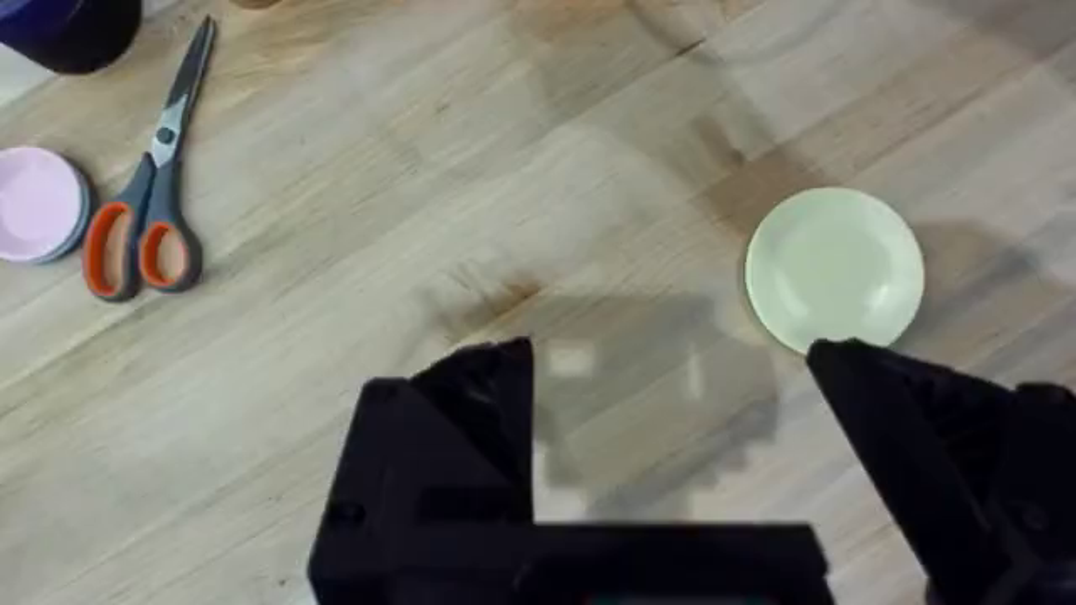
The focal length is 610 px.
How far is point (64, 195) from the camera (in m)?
0.420
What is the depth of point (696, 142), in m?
0.420
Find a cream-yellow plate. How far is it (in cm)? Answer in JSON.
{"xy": [836, 268], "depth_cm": 40.5}
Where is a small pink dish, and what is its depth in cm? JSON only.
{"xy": [36, 205], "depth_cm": 42.3}
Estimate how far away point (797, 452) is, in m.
0.401
